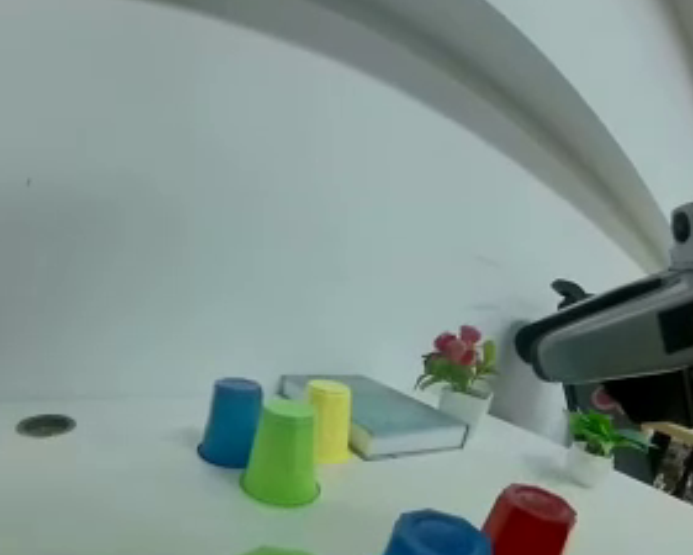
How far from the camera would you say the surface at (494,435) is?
54.5 cm
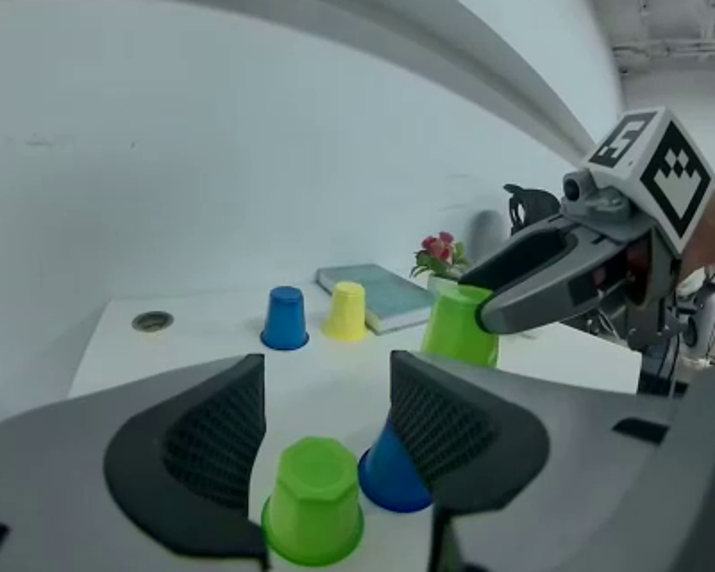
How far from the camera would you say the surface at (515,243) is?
22.3 cm
